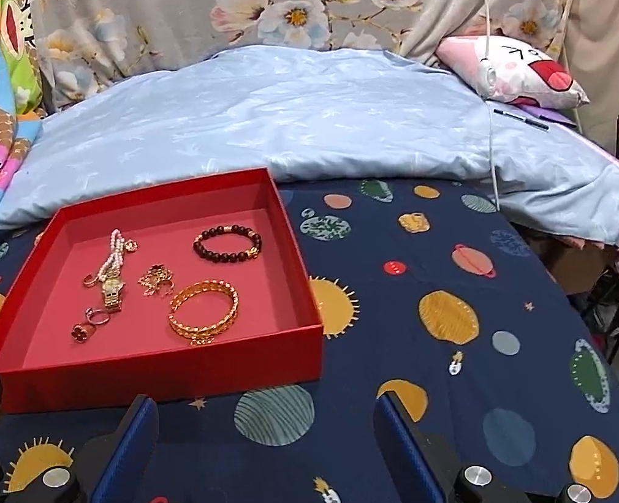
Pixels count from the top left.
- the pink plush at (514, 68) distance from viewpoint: 33 inches
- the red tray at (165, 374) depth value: 8 inches
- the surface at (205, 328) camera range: 10 inches
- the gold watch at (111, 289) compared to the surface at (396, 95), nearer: The gold watch at (111, 289)
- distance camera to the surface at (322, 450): 8 inches
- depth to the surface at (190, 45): 40 inches
